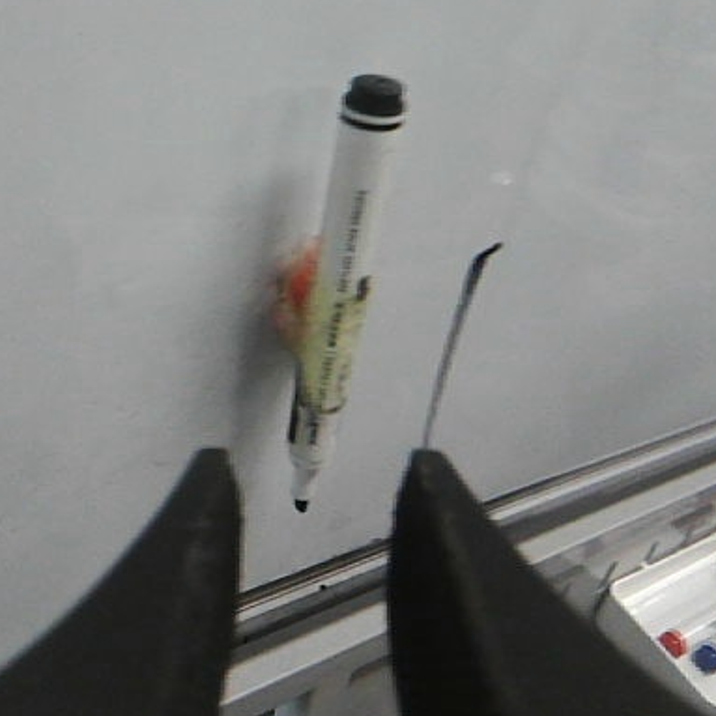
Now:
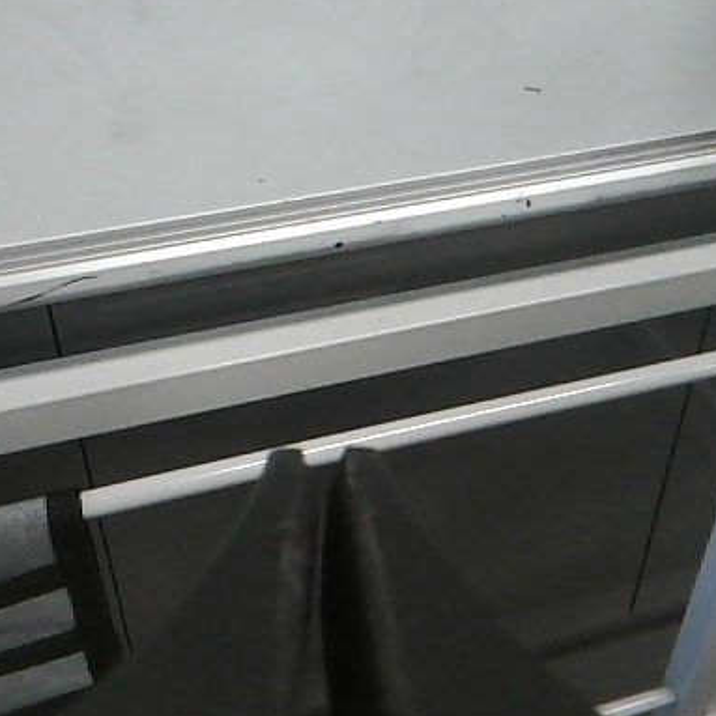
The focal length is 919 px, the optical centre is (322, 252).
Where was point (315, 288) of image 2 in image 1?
out of view
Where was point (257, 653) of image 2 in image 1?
on the gripper
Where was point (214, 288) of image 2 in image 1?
out of view
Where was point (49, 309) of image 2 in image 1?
out of view
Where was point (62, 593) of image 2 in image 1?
out of view
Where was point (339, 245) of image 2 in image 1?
out of view
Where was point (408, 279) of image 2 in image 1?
out of view
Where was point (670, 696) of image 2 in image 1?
out of view
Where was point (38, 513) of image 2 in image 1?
out of view
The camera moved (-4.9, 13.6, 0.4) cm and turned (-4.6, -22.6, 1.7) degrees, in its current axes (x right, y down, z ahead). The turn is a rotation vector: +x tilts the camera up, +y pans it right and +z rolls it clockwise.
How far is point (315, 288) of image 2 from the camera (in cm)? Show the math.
Match in image 1: out of view, so can't triangulate
Depth by eye ≈ 30.7 cm
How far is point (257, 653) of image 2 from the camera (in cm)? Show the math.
Match in image 1: it moves with the camera, so can't triangulate
Depth by eye ≈ 7.0 cm
